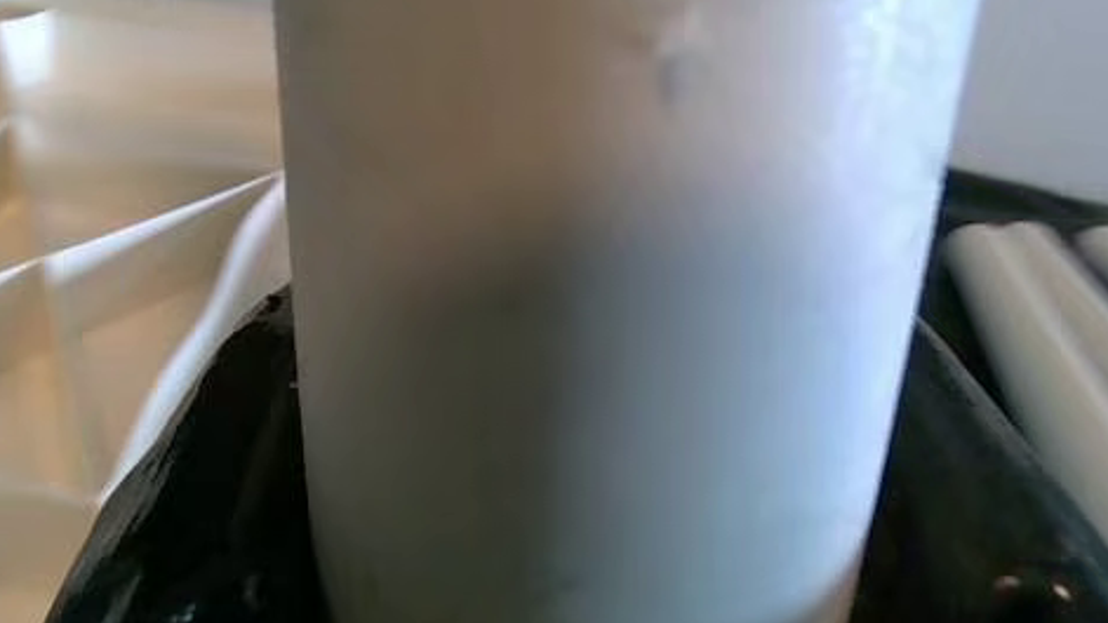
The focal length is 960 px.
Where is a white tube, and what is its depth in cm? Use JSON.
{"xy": [582, 276], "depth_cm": 5.2}
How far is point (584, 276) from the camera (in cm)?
5.2
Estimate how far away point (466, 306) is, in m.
0.05
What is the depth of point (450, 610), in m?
0.06
